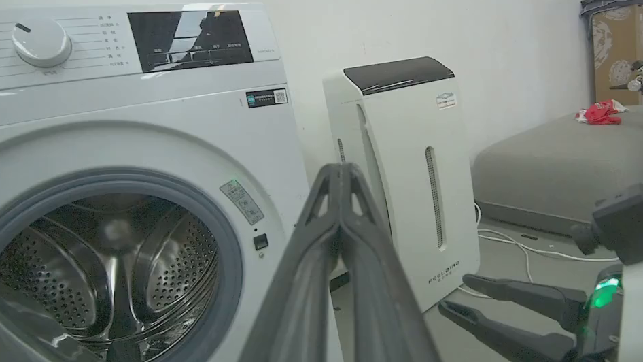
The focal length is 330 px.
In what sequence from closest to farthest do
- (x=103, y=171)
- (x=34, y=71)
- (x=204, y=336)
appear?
(x=34, y=71), (x=103, y=171), (x=204, y=336)

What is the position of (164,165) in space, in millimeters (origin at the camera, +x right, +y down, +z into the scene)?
(-217, -23, 473)

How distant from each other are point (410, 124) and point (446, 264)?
46.3 centimetres

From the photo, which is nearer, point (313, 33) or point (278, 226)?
point (278, 226)

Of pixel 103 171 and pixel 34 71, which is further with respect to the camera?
pixel 103 171

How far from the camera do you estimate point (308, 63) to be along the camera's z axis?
1035 millimetres

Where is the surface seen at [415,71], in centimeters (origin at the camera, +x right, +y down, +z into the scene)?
(26.4, -30.8, 89.9)

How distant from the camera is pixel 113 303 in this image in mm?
521

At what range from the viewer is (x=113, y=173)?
0.444m

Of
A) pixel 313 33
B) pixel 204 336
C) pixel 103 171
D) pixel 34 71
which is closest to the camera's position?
pixel 34 71

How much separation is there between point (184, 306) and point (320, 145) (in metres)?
0.677

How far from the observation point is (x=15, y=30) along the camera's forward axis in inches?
13.96

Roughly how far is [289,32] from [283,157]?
0.614m

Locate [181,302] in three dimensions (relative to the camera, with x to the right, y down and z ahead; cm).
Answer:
(-21.6, 18.7, 54.0)

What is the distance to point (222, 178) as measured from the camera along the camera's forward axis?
1.683 feet

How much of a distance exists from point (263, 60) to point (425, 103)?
53.7 cm

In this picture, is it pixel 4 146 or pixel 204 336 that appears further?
pixel 204 336

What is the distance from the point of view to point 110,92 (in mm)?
415

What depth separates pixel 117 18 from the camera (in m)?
0.408

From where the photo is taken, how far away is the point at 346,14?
3.507 ft

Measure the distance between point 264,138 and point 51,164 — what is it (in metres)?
0.263

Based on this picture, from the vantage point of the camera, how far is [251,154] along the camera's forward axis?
0.514 m

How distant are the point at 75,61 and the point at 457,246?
1.025 m
